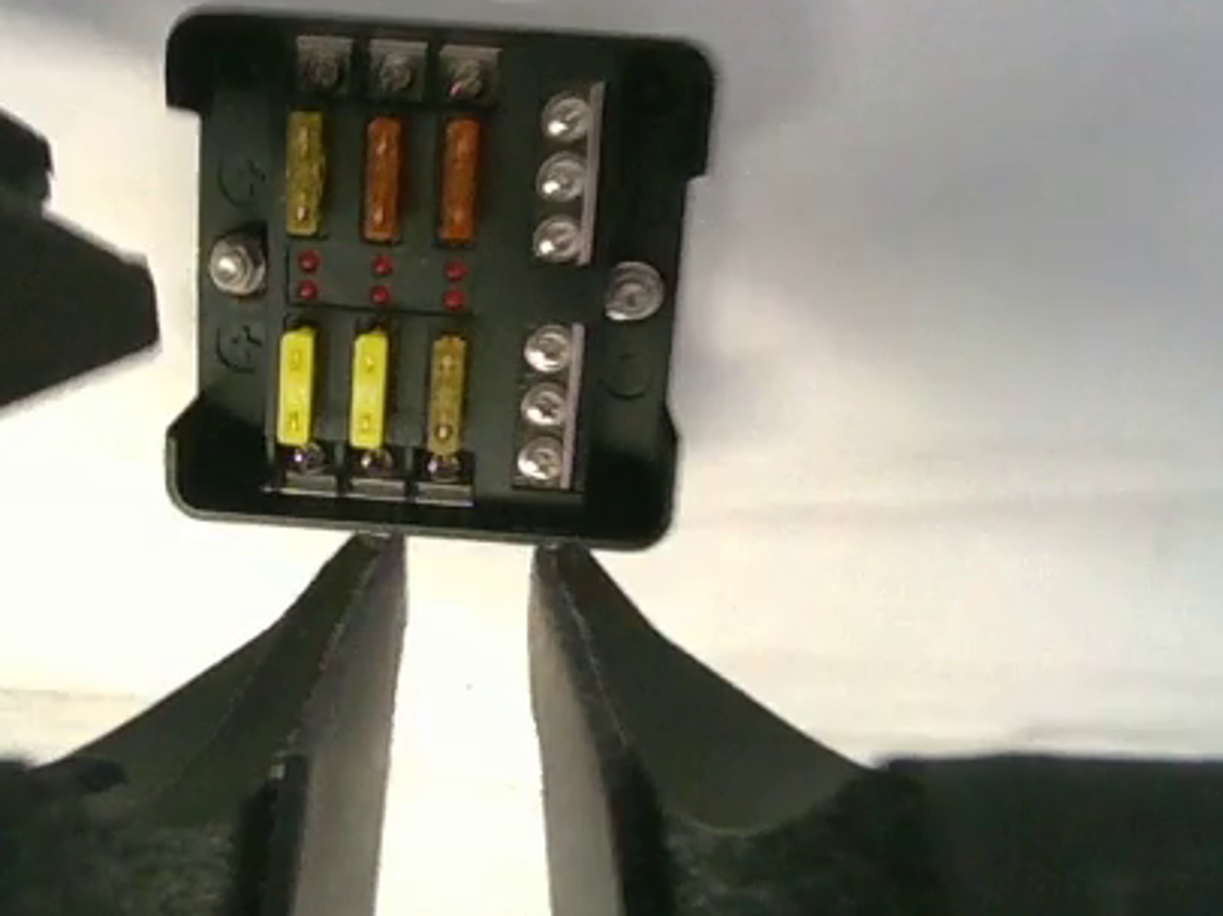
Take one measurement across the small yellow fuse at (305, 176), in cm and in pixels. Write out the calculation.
Real span ≈ 2.0 cm
Edge pixels: (305, 112), (305, 236)
Apparent span = 236 - 112 = 124 px
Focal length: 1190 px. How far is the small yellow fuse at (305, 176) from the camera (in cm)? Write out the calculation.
Distance = focal length · real span / apparent span = 1190 · 2.0 / 124 = 19.2 cm
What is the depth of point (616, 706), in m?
0.090
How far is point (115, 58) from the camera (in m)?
0.217
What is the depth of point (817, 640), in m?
0.241
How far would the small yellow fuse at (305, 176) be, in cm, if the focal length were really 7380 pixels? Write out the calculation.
Distance = focal length · real span / apparent span = 7380 · 2.0 / 124 = 119.0 cm
